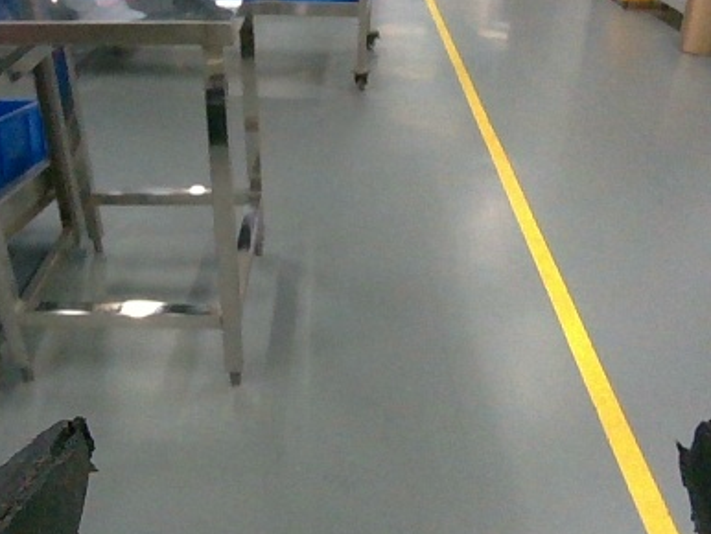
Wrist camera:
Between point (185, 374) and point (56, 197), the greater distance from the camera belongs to point (56, 197).
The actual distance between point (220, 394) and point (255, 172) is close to 0.7 m.
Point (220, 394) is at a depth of 1.6 m.
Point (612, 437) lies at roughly 1.5 m from the camera.
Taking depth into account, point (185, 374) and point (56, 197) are 0.7 m apart.
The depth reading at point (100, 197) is 2.0 m.
